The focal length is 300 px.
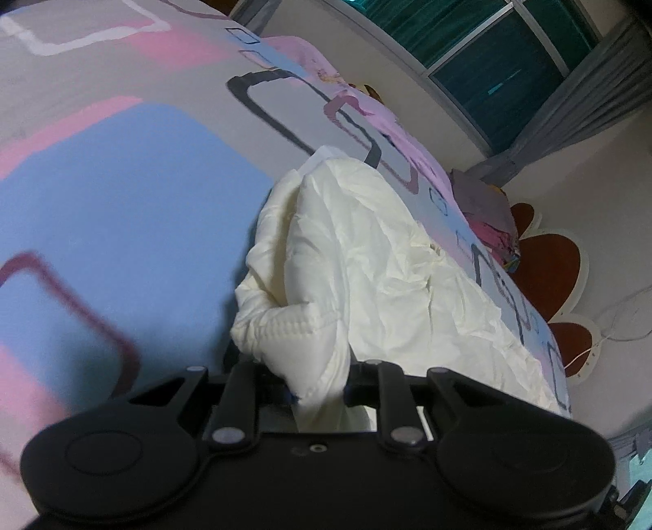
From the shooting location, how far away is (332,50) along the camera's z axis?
1.450m

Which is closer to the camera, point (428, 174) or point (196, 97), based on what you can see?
point (196, 97)

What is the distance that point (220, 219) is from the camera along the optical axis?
0.218m

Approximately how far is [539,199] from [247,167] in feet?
7.532

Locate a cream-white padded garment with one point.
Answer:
(367, 261)

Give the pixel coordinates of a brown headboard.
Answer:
[546,261]

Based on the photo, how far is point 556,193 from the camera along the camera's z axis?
165.7 centimetres

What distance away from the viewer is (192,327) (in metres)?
0.165

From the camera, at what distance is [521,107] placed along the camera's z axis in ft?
4.881

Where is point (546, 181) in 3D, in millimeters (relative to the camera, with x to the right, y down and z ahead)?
(1692, -718, 1723)

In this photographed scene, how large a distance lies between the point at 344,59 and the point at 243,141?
1685 mm

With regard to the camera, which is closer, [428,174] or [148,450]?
[148,450]

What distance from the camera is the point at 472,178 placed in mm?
1697

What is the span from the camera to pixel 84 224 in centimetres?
14.2

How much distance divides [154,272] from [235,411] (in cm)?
12.7

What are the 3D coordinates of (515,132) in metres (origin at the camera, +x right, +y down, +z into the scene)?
(1.361, -1.009, 1.624)

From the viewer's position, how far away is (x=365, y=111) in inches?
27.67

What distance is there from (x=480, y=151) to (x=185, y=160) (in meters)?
2.115

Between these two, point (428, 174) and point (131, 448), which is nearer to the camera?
point (131, 448)

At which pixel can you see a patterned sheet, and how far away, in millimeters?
[122, 196], 169 millimeters
